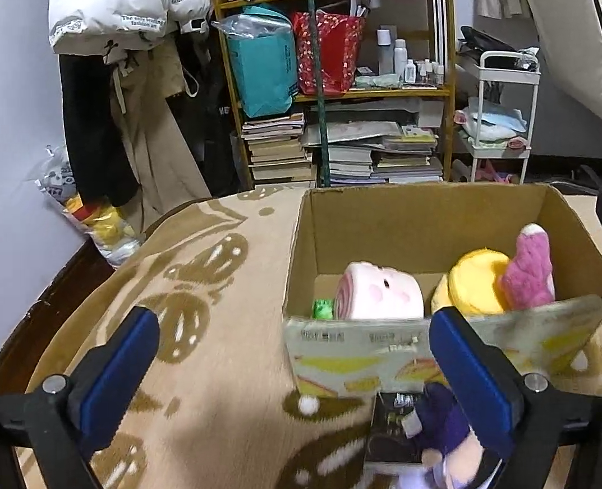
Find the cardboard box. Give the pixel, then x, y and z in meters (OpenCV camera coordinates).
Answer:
(440, 233), at (0.134, -0.009, 0.314)

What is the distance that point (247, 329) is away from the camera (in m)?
0.337

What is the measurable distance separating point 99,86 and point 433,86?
986 millimetres

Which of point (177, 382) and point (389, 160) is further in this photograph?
point (389, 160)

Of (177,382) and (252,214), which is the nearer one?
(177,382)

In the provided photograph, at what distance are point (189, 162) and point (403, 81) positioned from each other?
732mm

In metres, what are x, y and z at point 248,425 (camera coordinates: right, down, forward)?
(-0.042, 0.149, 0.253)

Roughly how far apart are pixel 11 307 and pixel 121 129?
66.3 centimetres

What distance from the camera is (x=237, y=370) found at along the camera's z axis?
0.979 feet

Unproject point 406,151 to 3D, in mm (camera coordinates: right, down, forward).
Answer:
(341, -294, 1051)

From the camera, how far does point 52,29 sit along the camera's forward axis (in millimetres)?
462

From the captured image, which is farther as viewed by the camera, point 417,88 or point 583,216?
point 417,88

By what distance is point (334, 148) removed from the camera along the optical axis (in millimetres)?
1066

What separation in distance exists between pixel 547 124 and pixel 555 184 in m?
0.290

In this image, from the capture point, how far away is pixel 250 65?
86.3 cm

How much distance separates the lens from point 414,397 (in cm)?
23.4

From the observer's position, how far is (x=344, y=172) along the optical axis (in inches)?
44.07

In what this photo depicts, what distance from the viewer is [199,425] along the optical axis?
0.841 ft
